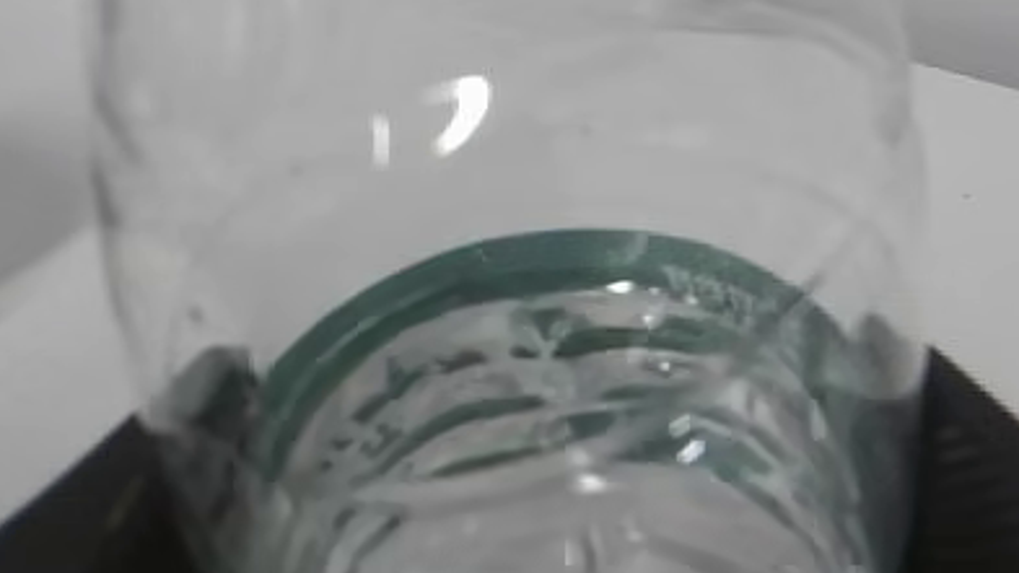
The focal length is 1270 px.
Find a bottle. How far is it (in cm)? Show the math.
Pixel: (509, 167)
Endpoints: (99, 191), (919, 191)
Size in pixels = 919 - 99 = 820 px
Real size: about 20.4 cm
Depth = focal length * real size / size in pixels = 1270 * 20.4 / 820 = 31.6 cm
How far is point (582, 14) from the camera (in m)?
0.37
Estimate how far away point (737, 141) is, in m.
0.32
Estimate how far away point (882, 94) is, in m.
0.35
